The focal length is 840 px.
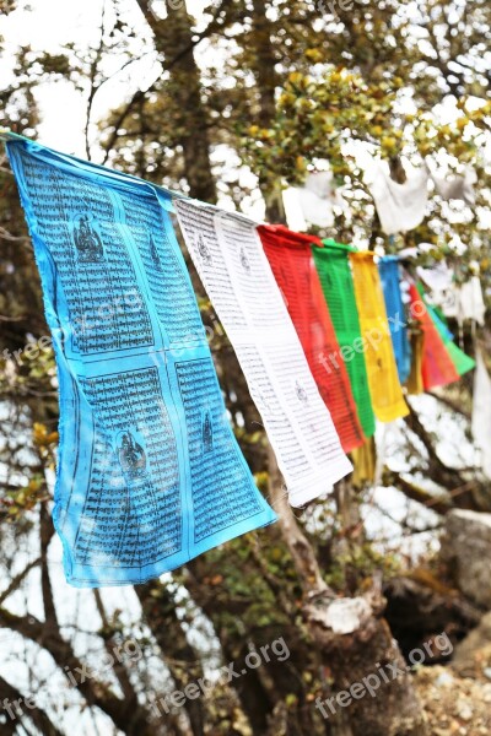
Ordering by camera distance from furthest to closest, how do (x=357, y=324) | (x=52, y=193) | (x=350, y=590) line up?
(x=350, y=590)
(x=357, y=324)
(x=52, y=193)

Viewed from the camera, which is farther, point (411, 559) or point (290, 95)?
point (411, 559)

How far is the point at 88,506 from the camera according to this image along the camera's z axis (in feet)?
5.98

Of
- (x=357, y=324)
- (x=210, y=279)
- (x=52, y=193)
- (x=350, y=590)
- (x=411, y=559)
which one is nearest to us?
(x=52, y=193)

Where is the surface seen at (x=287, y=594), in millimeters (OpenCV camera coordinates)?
(259, 1385, 5117)

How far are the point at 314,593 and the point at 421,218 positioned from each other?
6.39ft

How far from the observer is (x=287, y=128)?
4219 mm

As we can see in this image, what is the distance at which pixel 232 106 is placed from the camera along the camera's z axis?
17.3ft

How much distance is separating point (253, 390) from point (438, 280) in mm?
2591

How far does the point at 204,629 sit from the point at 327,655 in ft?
5.22

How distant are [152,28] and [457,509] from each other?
16.3 ft

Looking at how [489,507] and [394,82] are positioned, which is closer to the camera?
[394,82]

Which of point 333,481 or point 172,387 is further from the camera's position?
point 333,481

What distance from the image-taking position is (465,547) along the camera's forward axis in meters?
6.95

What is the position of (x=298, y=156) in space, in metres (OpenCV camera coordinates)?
(0.27, -1.05, 4.16)

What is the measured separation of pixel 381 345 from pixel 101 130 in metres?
2.16

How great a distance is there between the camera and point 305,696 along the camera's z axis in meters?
5.41

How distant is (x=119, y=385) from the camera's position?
1.96m

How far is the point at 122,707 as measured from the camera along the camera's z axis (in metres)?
5.21

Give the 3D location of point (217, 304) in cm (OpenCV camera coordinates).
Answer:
(-8, -19, 247)

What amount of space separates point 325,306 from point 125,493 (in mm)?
1720

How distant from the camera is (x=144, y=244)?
2.20 m

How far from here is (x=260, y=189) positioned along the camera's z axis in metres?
4.60
